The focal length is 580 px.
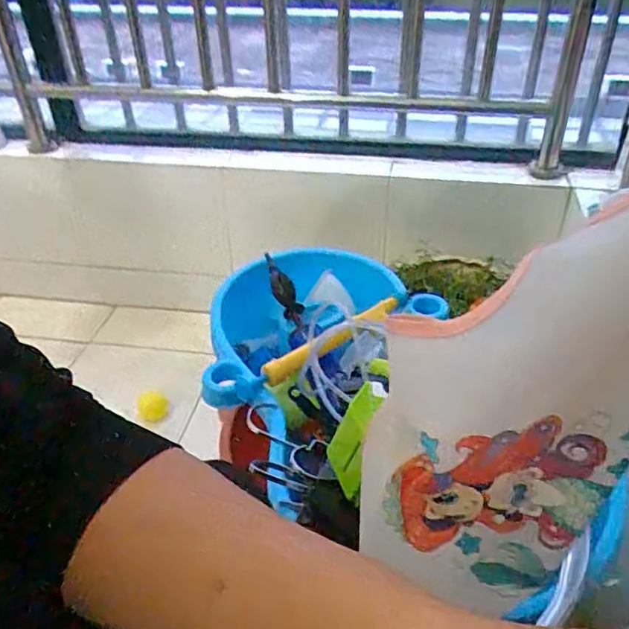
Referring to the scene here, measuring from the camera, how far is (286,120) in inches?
45.26

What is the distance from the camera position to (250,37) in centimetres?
113.5

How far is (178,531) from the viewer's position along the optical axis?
281mm

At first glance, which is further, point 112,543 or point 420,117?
point 420,117

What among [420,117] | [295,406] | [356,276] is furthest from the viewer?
[420,117]

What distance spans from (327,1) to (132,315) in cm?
77.8

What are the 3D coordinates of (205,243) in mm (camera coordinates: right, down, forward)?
(-238, -157, 1273)

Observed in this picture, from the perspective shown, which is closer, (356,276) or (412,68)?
(356,276)

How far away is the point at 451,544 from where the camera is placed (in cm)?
33.8

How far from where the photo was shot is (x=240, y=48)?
1.152 meters

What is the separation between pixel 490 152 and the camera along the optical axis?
109.7 centimetres

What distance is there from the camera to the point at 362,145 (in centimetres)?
110.3

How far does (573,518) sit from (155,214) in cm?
110.6

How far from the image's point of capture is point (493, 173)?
1131mm

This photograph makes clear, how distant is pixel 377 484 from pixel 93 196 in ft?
3.542

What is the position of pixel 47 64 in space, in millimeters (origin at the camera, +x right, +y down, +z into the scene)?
(-521, -488, 1141)

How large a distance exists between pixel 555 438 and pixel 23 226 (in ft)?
4.135

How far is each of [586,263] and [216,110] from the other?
1048 mm

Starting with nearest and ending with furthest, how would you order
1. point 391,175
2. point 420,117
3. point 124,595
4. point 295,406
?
point 124,595
point 295,406
point 420,117
point 391,175

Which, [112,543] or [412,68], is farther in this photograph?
[412,68]

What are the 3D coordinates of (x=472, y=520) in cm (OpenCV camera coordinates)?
(9.0, 11.7, 32.5)

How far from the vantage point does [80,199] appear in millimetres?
1251

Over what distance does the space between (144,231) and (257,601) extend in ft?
3.608
